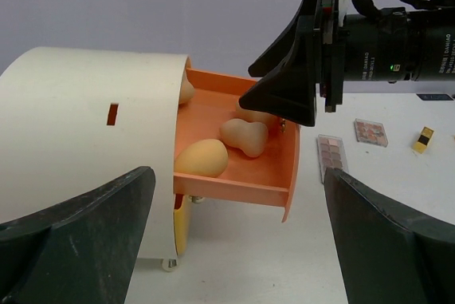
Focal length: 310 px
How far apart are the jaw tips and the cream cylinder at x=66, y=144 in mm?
188 millimetres

